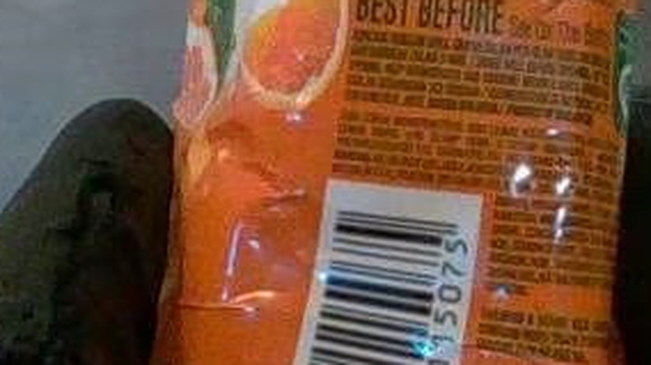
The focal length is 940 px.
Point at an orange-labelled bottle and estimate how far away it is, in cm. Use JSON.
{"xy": [443, 19], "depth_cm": 7.1}
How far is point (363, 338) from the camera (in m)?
0.07
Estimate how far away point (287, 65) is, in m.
0.07
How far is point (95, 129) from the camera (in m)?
0.09
